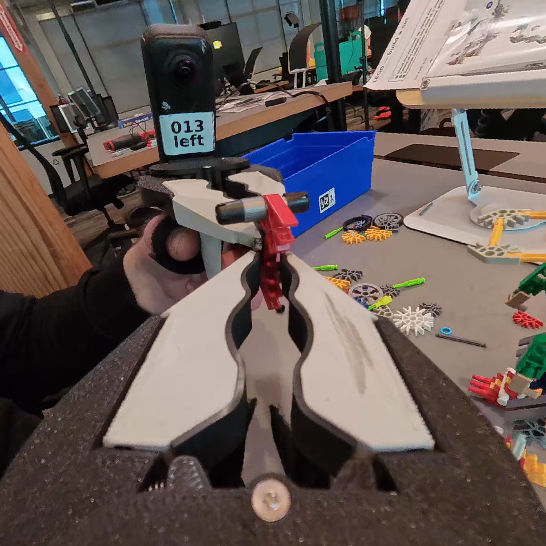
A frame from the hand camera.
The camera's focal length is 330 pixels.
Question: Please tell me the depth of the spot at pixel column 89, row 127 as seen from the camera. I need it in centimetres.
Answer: 410.9 centimetres.

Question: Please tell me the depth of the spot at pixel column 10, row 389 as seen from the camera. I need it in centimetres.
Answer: 35.6 centimetres.

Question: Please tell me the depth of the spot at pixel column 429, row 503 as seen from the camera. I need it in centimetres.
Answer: 5.2 centimetres.

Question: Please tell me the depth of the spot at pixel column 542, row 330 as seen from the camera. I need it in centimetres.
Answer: 28.9 centimetres.

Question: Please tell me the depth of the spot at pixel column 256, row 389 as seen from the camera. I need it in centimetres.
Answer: 30.7 centimetres.

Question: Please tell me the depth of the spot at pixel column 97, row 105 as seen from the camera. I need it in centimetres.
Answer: 397.8 centimetres.

